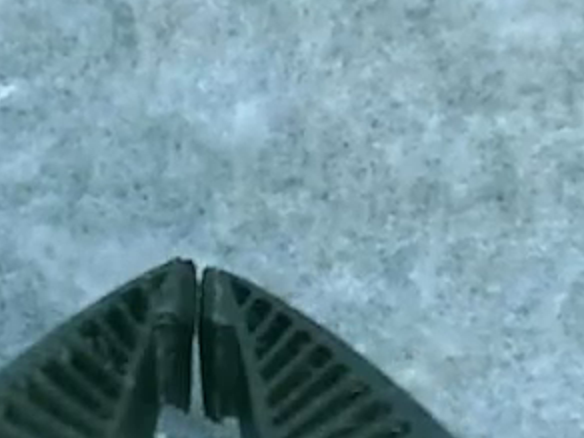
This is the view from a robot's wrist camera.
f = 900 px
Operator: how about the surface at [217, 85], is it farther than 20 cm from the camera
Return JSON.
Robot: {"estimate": false}
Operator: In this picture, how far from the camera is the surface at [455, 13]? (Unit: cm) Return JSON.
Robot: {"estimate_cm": 13.6}
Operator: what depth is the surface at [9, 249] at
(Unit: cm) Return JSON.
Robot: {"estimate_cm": 13.8}
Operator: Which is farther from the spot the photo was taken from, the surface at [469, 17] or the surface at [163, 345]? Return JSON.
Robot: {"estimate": "surface at [469, 17]"}
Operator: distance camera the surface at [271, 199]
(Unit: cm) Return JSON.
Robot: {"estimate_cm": 13.6}
